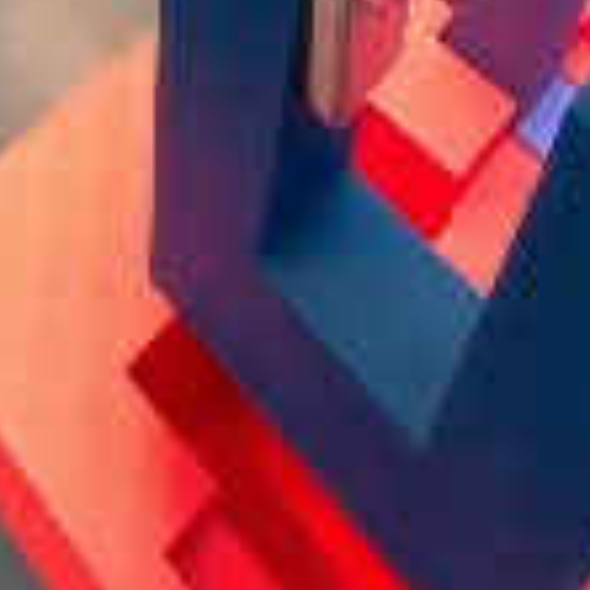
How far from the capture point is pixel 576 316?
0.370 ft

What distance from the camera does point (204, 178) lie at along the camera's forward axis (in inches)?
6.14

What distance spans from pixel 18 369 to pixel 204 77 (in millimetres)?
86

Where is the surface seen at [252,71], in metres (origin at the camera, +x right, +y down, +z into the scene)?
(-0.007, -0.028, 0.134)

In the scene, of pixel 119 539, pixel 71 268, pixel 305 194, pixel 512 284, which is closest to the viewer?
pixel 512 284

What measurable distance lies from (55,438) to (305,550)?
0.261ft

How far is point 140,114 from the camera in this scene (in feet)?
0.786

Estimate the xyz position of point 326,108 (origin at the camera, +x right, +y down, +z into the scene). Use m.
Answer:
(0.005, -0.023, 0.133)

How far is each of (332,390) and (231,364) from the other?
0.031 m

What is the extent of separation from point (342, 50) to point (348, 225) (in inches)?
1.65

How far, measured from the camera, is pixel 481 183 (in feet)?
0.848

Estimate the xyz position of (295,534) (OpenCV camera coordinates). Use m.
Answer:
(0.000, 0.050, 0.241)

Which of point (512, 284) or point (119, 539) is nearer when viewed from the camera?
point (512, 284)

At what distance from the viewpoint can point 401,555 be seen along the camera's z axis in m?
0.165

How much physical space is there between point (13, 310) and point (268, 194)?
0.089 meters

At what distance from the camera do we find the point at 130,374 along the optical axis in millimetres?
206

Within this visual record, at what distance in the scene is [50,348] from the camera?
0.663ft

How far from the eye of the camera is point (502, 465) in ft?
0.442

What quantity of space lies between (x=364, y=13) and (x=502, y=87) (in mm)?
153

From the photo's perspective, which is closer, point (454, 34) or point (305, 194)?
point (305, 194)

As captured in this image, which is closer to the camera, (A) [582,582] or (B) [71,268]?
(A) [582,582]

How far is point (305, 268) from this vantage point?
157 millimetres

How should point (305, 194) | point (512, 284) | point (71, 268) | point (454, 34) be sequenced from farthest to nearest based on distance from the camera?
point (454, 34) > point (71, 268) > point (305, 194) > point (512, 284)
